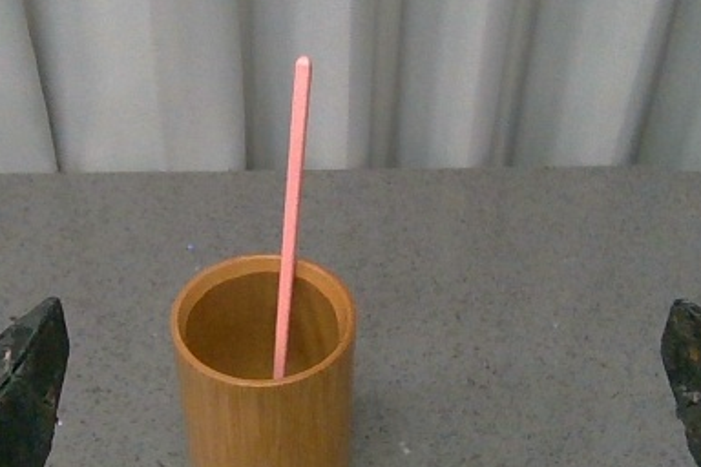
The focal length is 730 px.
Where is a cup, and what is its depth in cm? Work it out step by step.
Position in the image: (267, 438)
Opposite edges: (185, 410), (349, 410)
Size in the image = 349 - 185 = 164 px
True size: about 7.1 cm
Distance from the camera = focal length * true size / size in the image = 730 * 7.1 / 164 = 31.6 cm
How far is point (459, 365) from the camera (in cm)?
45.8
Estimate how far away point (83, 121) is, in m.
0.651
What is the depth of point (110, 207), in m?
0.609
